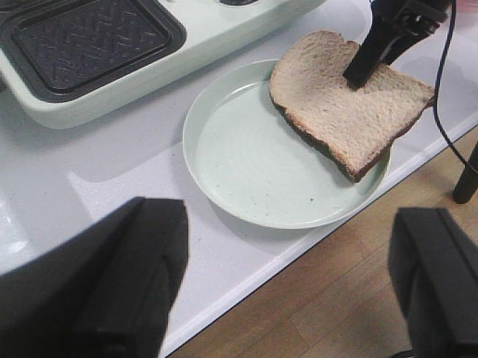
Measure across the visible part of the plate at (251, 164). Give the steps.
Actual size: about 17.2 cm
Edge pixels: (200, 94), (344, 217)
Size in pixels = sqrt((344 - 200)^2 + (217 - 94)^2) = 189 px
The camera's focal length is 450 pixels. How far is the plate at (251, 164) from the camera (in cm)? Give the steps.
Distance from the camera = focal length * actual size / size in pixels = 450 * 17.2 / 189 = 41.0 cm
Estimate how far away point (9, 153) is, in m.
0.396
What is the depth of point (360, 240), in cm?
122.1
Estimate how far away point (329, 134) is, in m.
0.400
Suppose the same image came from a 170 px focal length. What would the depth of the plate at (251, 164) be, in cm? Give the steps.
Distance from the camera = focal length * actual size / size in pixels = 170 * 17.2 / 189 = 15.5 cm
